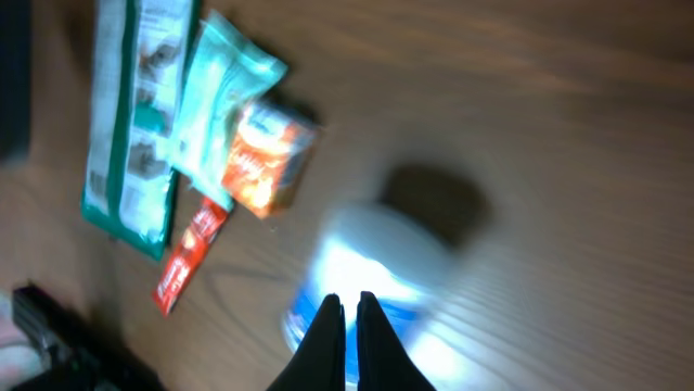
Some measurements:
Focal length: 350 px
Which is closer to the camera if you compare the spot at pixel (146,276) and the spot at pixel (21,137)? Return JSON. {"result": "spot at pixel (146,276)"}
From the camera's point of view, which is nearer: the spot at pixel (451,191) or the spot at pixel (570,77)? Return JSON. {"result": "spot at pixel (570,77)"}
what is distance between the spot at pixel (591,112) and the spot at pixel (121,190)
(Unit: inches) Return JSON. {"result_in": 15.8}
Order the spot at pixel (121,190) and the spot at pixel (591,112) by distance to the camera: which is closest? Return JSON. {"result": "spot at pixel (591,112)"}
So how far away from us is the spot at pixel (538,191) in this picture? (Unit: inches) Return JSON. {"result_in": 7.9}
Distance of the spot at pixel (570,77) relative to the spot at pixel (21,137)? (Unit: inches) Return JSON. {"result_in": 24.0}
